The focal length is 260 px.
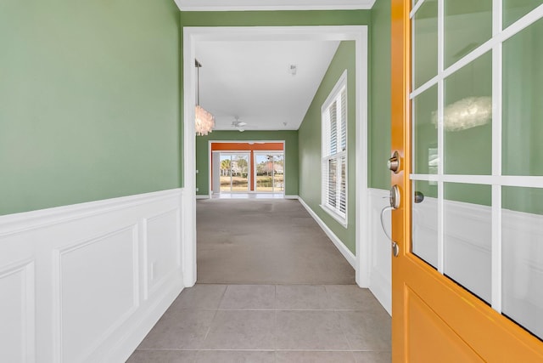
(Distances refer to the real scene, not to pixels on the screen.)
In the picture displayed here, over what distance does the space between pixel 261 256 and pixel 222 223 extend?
2.39 m

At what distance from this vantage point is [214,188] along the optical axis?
13.1 m

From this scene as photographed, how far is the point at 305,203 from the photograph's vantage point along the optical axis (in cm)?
812

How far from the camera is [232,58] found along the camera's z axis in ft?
13.0

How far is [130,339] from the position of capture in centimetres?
154

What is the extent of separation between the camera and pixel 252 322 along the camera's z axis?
1862 mm

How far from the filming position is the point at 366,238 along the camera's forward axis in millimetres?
2457

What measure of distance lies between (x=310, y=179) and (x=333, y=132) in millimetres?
2797

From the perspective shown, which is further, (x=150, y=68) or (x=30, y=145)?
(x=150, y=68)

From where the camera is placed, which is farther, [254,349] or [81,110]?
[254,349]

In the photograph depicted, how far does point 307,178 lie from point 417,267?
6.96 meters

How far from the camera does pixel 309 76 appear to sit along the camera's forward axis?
15.6 ft

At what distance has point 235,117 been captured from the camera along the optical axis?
8.27m

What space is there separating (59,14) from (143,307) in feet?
5.32

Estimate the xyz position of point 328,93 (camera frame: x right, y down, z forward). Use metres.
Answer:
(0.96, -1.48, 4.44)

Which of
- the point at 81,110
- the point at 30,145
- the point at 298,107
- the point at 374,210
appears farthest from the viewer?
the point at 298,107

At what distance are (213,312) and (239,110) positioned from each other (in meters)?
6.18

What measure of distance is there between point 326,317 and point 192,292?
117 centimetres

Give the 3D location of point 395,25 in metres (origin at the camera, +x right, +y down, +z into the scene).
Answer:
(0.53, -0.66, 1.12)

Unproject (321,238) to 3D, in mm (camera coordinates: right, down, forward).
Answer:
(797, 913, 4250)

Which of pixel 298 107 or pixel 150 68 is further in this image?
pixel 298 107

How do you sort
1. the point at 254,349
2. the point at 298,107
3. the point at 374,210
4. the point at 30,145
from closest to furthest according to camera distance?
the point at 30,145
the point at 254,349
the point at 374,210
the point at 298,107

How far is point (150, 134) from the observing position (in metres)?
1.84
